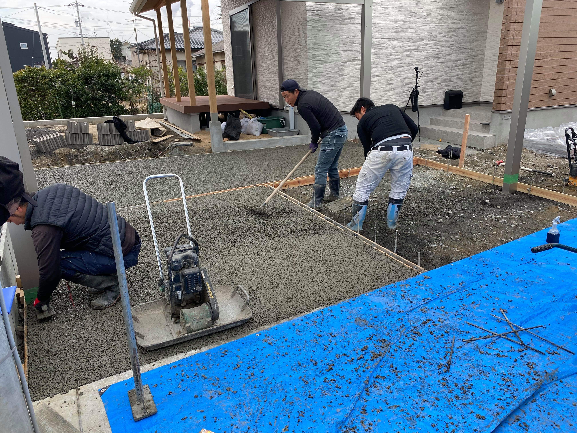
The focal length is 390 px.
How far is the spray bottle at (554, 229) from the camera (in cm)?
198.9
